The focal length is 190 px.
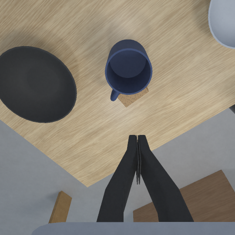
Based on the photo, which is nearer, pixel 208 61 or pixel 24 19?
pixel 24 19

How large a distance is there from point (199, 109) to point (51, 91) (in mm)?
365

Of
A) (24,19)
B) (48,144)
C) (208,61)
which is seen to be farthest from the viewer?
(48,144)

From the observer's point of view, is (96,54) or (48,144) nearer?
(96,54)

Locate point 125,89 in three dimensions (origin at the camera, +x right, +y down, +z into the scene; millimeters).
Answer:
(17, -55, 384)

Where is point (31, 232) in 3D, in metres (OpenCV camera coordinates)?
(-0.843, 1.132, 1.950)

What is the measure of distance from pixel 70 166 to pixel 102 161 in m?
0.100

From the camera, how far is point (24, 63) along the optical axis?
0.428 m

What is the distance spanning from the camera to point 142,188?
5.213 feet

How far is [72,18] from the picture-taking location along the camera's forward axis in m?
0.388

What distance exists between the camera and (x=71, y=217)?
181.3 centimetres

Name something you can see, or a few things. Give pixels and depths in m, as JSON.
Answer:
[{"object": "mug", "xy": [128, 69], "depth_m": 0.432}, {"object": "bowl", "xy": [34, 84], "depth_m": 0.459}, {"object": "box", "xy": [131, 98], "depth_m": 0.448}]

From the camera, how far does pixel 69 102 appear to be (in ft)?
1.477

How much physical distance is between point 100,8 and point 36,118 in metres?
0.277

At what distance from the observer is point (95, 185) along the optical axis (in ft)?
5.190

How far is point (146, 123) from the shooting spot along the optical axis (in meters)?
0.509

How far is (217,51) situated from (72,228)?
44.7 centimetres

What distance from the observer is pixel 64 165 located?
0.594 metres
